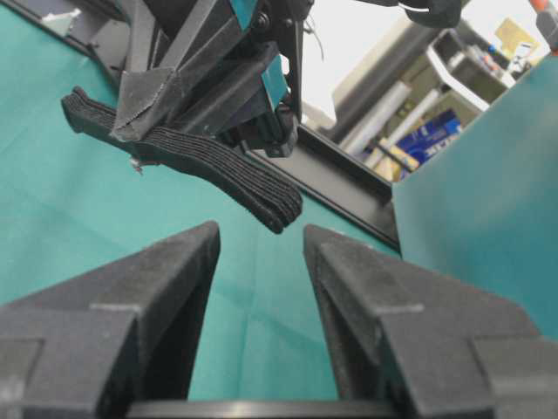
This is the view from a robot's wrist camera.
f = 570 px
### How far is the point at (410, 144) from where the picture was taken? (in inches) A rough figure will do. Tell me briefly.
Looks like 111 inches.

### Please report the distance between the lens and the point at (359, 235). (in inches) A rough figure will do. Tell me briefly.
Roughly 29 inches from the viewpoint.

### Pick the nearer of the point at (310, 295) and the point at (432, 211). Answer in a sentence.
The point at (310, 295) sits closer.

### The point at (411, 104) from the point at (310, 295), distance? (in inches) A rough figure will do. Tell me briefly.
Best guess: 106 inches.

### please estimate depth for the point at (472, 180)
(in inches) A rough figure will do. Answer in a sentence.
The point at (472, 180) sits about 29 inches away.

